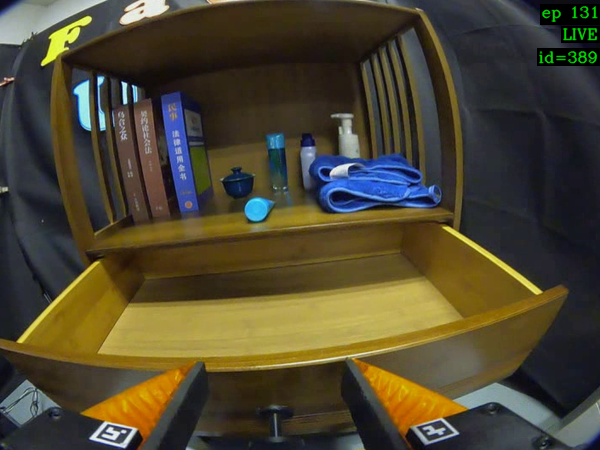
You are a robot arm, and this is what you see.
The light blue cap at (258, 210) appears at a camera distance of 36.3 centimeters.
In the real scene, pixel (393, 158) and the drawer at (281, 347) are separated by 40.8 centimeters, point to point.
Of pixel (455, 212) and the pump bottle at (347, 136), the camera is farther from the pump bottle at (347, 136).
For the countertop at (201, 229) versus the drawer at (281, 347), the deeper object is the countertop.
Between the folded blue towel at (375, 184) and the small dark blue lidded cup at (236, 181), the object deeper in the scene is the small dark blue lidded cup.
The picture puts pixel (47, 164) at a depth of 76.5 centimeters.
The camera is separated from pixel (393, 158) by 48.3 centimeters.
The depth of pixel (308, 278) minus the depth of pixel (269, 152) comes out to -15.8 centimeters.
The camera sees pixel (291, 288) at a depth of 38.7 centimeters.
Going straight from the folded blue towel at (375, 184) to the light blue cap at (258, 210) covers 16.5 centimeters.
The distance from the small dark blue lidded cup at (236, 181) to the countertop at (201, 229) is 20.7 centimeters.
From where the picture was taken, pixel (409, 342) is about 14.0 centimeters away.
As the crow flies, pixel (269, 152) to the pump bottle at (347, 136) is 17.0 centimeters.
